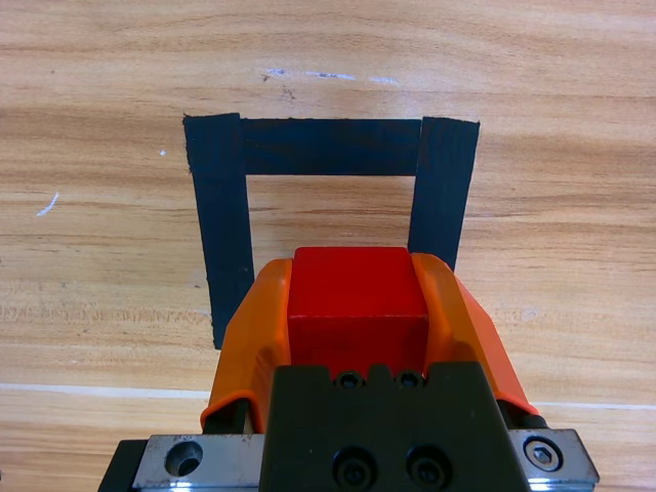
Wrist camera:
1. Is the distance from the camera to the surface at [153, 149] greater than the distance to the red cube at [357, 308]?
yes
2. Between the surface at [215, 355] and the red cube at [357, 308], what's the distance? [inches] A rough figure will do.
~4 in
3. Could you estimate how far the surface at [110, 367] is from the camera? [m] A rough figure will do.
~0.19 m
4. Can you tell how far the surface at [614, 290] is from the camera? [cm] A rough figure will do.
~17 cm
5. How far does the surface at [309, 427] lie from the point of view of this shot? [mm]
~67 mm
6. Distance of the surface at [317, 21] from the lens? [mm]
~126 mm
